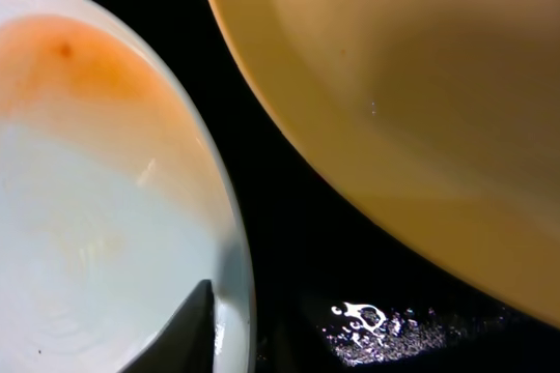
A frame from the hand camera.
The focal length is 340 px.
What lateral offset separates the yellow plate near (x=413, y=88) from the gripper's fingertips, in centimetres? About 4 cm to the right, I think.
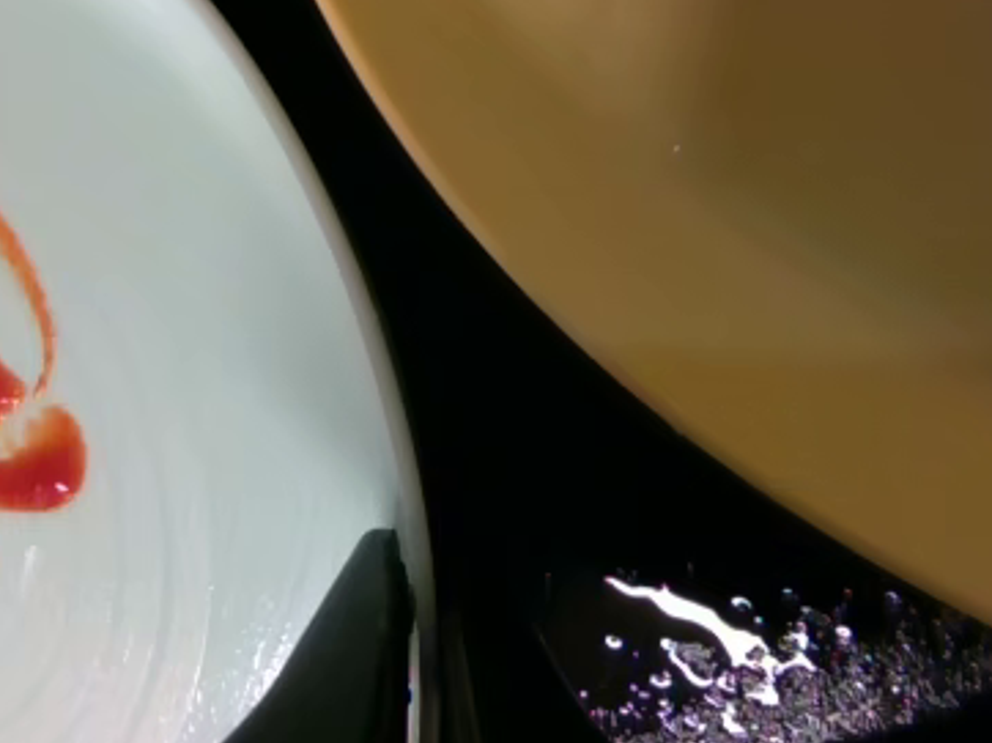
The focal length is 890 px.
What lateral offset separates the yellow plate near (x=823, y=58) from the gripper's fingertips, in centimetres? About 4 cm to the right, I think.
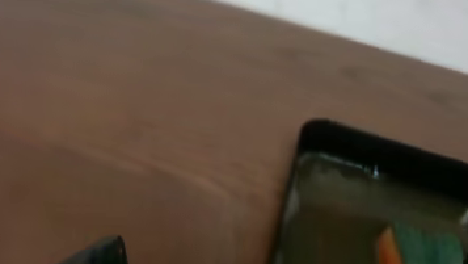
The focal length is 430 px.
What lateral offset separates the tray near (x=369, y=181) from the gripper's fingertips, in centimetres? About 6 cm to the right, I think.
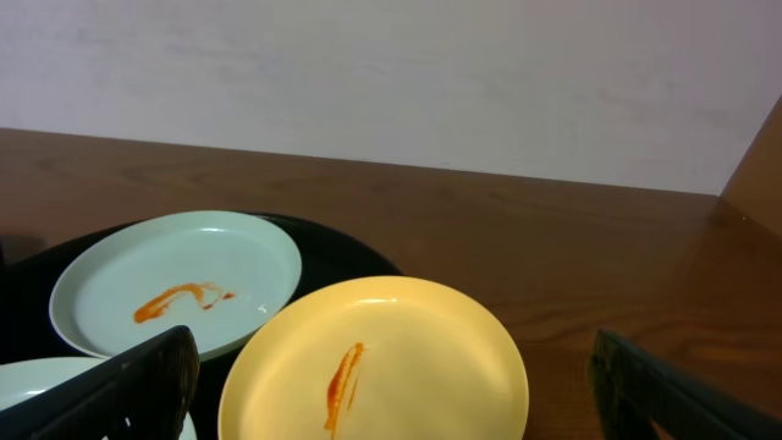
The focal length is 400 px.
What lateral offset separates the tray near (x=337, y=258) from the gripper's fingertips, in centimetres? About 5 cm to the left, I think.
